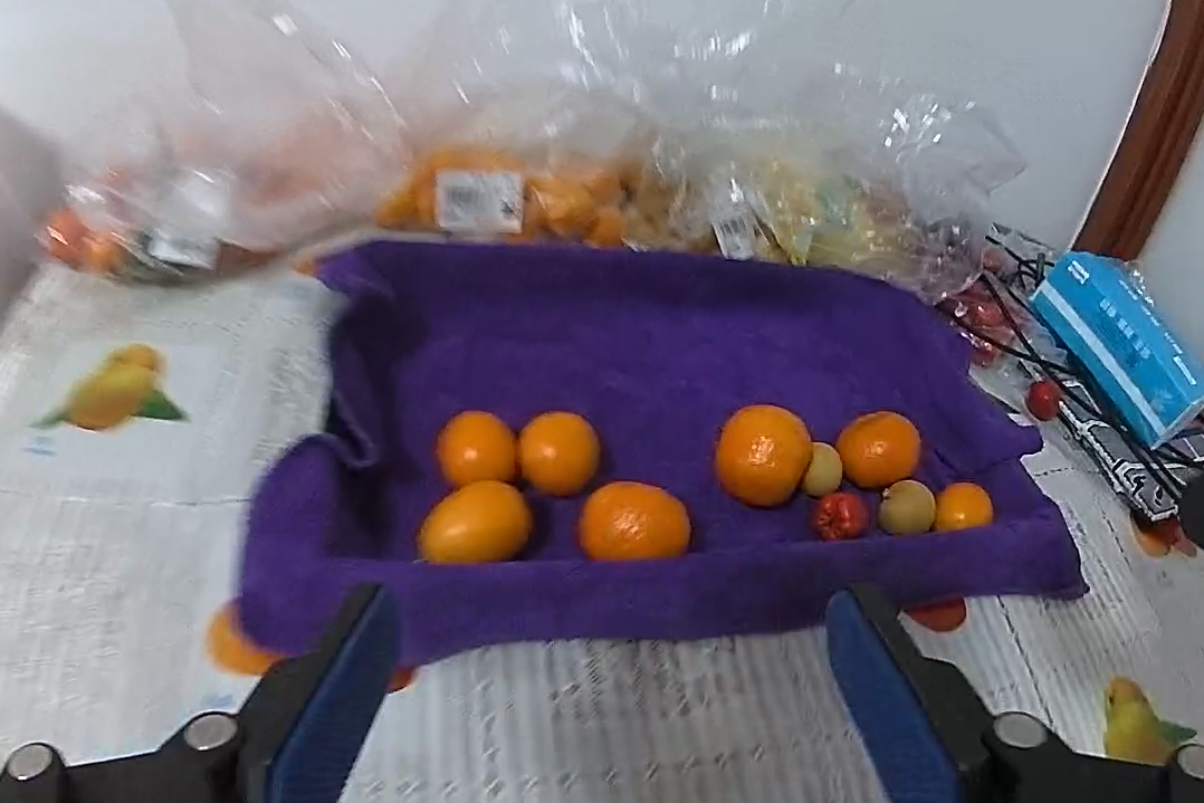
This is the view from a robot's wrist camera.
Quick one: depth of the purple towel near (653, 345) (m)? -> about 0.378 metres
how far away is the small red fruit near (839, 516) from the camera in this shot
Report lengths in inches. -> about 11.2 inches
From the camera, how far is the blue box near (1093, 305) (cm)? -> about 41.4 centimetres
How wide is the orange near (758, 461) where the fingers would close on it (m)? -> about 0.041 metres
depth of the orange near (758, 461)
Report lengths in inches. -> about 11.3 inches
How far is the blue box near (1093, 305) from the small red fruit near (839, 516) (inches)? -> about 12.3 inches
